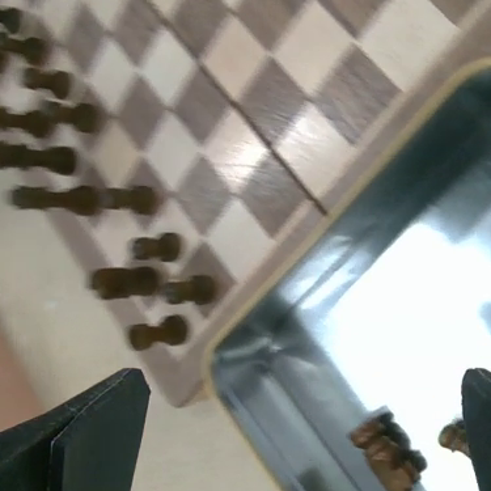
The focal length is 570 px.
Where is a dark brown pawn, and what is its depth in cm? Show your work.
Location: (169, 333)
Endpoints: (128, 337), (187, 328)
Size in pixels = √((187 − 128)² + (337 − 328)²) = 60 px
Actual size ≈ 3.2 cm
Distance from the camera = focal length × actual size / size in pixels = 570 × 3.2 / 60 = 30.4 cm
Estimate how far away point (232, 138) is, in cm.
27.2
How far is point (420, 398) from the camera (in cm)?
26.2
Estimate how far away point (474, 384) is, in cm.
13.6
